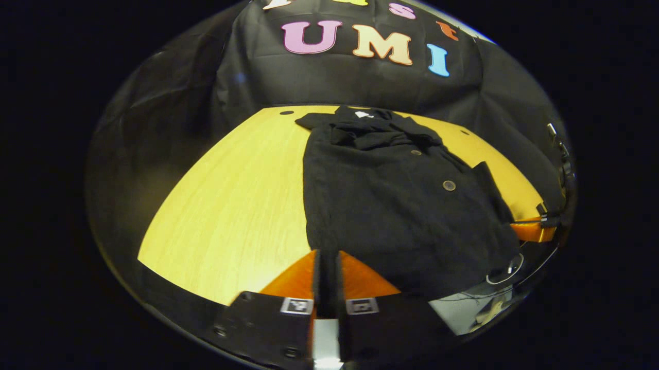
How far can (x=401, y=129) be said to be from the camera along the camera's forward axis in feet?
1.020

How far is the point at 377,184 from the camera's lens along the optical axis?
206 mm

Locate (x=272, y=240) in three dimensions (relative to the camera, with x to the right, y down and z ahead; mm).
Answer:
(-57, 61, 148)

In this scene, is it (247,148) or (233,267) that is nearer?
(233,267)

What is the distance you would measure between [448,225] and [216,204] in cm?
29.3

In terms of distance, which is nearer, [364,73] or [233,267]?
[233,267]

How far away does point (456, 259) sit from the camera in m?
0.116

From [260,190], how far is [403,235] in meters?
0.185

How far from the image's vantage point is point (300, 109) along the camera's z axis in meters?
0.569

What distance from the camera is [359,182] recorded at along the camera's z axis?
8.46 inches

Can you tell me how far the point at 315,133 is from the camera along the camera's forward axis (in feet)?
0.991

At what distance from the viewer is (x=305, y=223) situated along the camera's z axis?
168 millimetres

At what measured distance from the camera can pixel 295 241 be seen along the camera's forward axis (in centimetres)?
15.0

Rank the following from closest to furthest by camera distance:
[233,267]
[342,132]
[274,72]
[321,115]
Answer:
[233,267], [342,132], [321,115], [274,72]

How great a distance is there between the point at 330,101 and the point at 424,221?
817 millimetres

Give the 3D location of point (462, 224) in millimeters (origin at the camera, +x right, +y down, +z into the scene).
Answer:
(165, 54, 147)

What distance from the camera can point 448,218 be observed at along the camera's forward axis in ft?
0.522

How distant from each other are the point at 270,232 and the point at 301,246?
38 millimetres

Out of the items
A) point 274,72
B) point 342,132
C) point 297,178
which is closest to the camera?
point 297,178

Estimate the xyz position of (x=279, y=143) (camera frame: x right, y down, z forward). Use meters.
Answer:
(-0.102, -0.101, 0.313)

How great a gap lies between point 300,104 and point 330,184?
75.3 centimetres

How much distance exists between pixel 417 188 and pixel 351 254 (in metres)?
0.136

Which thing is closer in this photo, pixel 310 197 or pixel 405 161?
pixel 310 197
